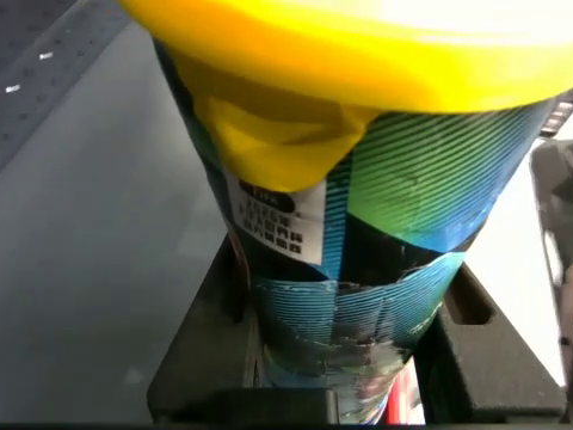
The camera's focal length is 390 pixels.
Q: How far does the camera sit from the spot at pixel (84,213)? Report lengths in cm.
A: Roughly 30.2 centimetres.
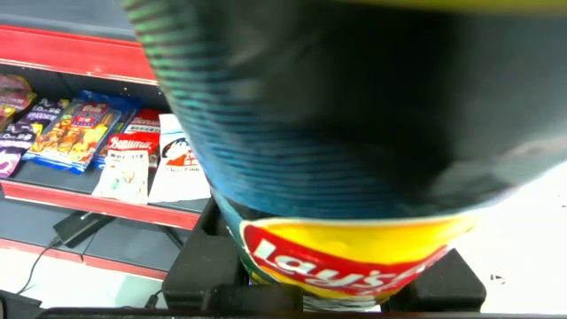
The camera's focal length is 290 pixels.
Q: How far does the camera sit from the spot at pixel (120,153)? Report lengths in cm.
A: Roughly 67.5 centimetres.
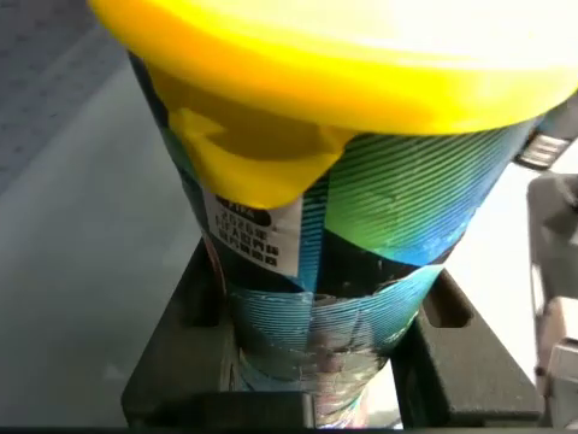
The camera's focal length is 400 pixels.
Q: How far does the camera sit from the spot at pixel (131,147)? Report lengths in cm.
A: Roughly 38.5 centimetres.
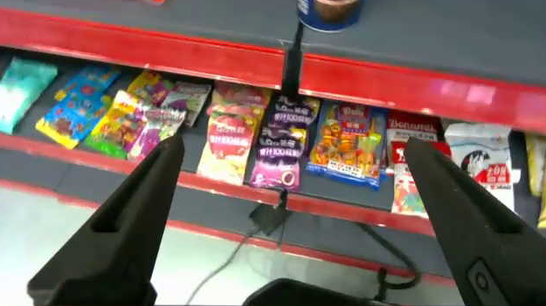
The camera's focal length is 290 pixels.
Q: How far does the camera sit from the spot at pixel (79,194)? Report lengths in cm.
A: Roughly 105.5 centimetres.
